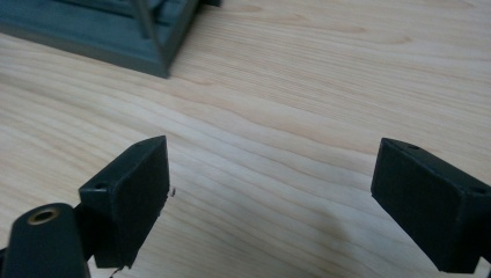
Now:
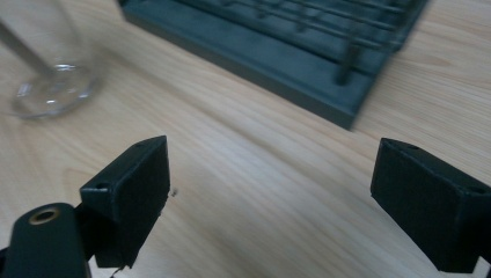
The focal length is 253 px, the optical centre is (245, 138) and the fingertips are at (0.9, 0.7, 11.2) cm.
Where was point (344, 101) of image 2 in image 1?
[152, 52]
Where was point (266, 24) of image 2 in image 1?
out of view
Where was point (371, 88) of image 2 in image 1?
[185, 38]
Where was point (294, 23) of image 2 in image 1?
out of view
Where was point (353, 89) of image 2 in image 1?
[159, 40]
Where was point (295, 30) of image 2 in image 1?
out of view
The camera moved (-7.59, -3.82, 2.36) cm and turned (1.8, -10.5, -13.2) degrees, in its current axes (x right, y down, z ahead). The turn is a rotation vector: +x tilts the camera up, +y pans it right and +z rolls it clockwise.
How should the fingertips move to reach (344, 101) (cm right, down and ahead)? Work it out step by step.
In image 1: (152, 52)
Lens distortion: small
Corrected for the turn = (152, 52) rotated by (-1.8, 10.5, 13.2) degrees = (222, 51)
Parallax in x = 222 - 344 = -122 px
Pixels from centre = 222 - 245 = -23 px
Depth = (focal length · move right - pixels from centre · move ahead) / parallax = (253 · (-7.59) - (-23) · 2.36) / (-122) = (-1920.27 - (-54.28)) / (-122) = -1865.99 / (-122) = 15.3 cm
Right of the camera = (x - centre x) · depth / focal length = (344 - 245) · 15.3 / 253 = 6.0 cm
Down from the camera = (y - centre y) · depth / focal length = (101 - 138) · 15.3 / 253 = -2.2 cm
From the fingertips = (right, down, depth) - fingertips = (6.0, -2.2, 15.3) - (0.9, 0.7, 11.2) = (5.1, -2.9, 4.1) cm
Between the fingers? no
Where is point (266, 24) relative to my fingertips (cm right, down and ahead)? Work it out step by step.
In image 1: out of view, so can't triangulate
Estimated depth ≈ 18.4 cm
Right of the camera = (x - centre x) · depth / focal length = (266 - 245) · 18.4 / 253 = 1.5 cm
Down from the camera = (y - centre y) · depth / focal length = (24 - 138) · 18.4 / 253 = -8.3 cm
From the fingertips = (right, down, depth) - fingertips = (1.5, -8.3, 18.4) - (0.9, 0.7, 11.2) = (0.6, -9.0, 7.2) cm
Between the fingers? no
